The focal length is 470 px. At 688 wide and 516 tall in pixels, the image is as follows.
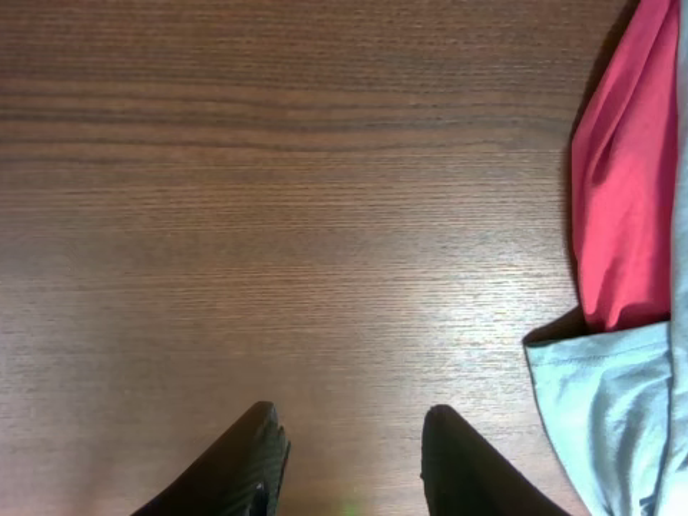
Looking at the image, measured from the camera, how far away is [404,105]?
0.727 ft

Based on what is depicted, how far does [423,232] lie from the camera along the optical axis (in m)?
0.250

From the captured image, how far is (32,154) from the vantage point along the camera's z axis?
0.219m

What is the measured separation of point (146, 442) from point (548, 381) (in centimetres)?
25.8

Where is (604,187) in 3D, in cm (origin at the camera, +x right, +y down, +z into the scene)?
(12.7, -3.5, 22.4)

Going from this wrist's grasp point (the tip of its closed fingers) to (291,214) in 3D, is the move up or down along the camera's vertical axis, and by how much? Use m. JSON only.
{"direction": "up", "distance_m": 0.057}

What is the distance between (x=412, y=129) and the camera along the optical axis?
22.7 centimetres

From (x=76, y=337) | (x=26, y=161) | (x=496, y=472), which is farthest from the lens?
(x=76, y=337)

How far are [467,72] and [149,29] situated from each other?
0.144 meters

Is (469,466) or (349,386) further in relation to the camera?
(349,386)

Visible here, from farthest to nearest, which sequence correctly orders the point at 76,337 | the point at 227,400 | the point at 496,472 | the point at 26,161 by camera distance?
the point at 227,400, the point at 76,337, the point at 26,161, the point at 496,472

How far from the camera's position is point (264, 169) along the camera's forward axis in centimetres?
23.0

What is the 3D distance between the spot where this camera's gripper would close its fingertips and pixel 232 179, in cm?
16.4

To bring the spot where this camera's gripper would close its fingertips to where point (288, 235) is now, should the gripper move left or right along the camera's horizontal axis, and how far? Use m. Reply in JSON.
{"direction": "left", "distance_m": 0.030}

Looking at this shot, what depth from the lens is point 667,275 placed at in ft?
0.836

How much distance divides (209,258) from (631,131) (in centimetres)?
21.8

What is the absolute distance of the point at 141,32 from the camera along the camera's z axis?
201 millimetres

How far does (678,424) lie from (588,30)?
0.240 m

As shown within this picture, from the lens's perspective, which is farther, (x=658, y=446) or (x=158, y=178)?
(x=658, y=446)

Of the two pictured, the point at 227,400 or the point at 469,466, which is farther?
the point at 227,400

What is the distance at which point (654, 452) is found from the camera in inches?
11.60

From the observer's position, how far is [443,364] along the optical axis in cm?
28.7

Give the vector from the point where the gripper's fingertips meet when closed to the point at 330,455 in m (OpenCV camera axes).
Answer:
(-0.010, 0.098, 0.217)

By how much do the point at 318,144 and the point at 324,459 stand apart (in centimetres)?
21.0

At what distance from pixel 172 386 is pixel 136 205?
0.114 m

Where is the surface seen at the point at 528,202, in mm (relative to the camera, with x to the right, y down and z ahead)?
(98, -29, 247)

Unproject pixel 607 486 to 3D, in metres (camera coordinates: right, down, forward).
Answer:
(0.186, 0.161, 0.323)
